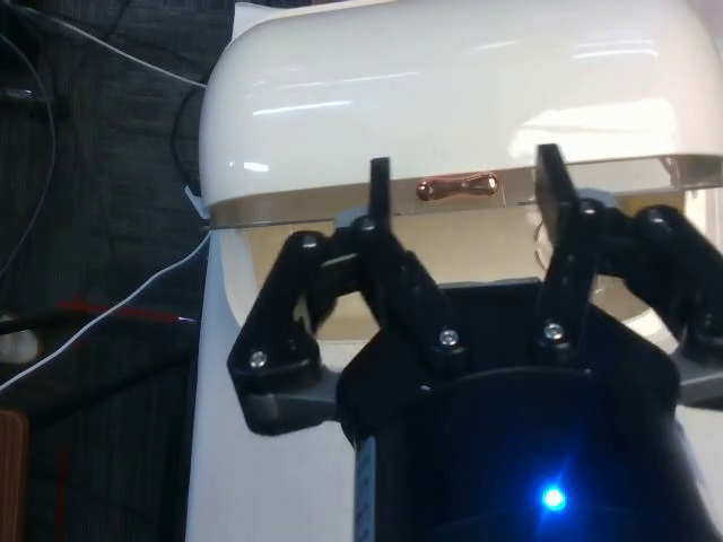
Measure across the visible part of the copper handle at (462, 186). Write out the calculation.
True size: about 4.5 cm
Opposite edges: (416, 190), (499, 183)
Apparent size = sqrt((499 - 416)^2 + (190 - 183)^2) = 83 px
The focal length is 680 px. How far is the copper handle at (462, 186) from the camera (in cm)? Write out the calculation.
Depth = focal length * true size / apparent size = 680 * 4.5 / 83 = 36.9 cm
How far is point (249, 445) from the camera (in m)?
0.668
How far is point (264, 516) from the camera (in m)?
0.669
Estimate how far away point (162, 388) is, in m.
1.526
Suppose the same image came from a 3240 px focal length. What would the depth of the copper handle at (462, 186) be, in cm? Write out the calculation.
Depth = focal length * true size / apparent size = 3240 * 4.5 / 83 = 175.7 cm
